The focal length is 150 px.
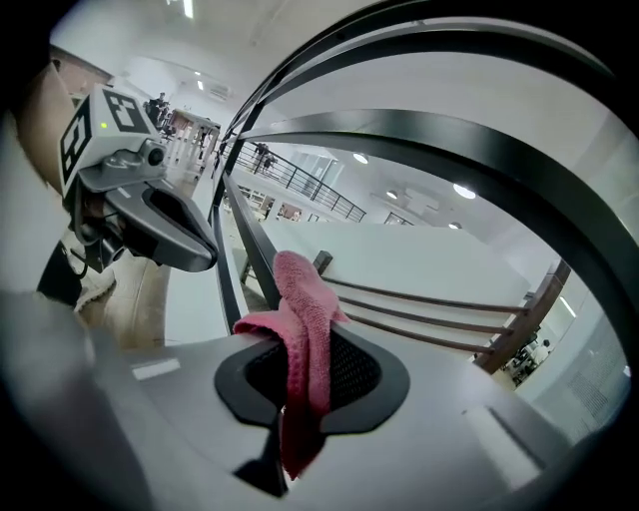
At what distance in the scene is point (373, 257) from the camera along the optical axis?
1444 millimetres

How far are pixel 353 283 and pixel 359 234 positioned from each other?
0.54 m

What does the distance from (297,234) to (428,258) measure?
1889 mm

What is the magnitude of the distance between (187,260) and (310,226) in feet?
7.15

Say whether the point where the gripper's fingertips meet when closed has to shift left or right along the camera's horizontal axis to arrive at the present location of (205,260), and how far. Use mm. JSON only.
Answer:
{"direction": "left", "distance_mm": 84}

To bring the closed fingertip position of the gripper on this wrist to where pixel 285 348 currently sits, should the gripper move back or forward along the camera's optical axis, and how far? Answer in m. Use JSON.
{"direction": "back", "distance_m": 0.031}

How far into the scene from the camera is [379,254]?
55.42 inches

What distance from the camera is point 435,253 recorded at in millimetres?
1052

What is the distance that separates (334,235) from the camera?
1.86m

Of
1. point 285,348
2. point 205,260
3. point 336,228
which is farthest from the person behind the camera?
point 336,228

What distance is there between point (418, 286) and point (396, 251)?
0.38 metres

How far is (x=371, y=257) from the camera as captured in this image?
1461mm

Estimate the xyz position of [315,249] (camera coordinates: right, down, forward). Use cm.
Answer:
(-4.5, -1.7, 207.0)

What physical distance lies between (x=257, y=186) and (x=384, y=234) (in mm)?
3957

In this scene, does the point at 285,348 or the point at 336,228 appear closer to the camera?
the point at 285,348

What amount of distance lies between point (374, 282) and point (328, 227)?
0.94 m

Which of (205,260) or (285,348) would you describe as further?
(205,260)

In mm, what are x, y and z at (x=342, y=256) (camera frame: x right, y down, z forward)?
(285, 78, 1717)

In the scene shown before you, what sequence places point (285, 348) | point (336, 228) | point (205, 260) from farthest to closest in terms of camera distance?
point (336, 228), point (205, 260), point (285, 348)

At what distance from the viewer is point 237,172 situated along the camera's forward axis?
3449 mm

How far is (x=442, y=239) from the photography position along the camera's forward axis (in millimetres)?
1028

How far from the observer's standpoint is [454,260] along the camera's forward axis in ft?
3.08

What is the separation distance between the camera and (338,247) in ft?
5.85

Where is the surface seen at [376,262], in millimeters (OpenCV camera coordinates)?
(574, 125, 1413)

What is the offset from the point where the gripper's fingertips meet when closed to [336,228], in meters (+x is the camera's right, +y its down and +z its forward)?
(0.240, -0.331, 1.748)
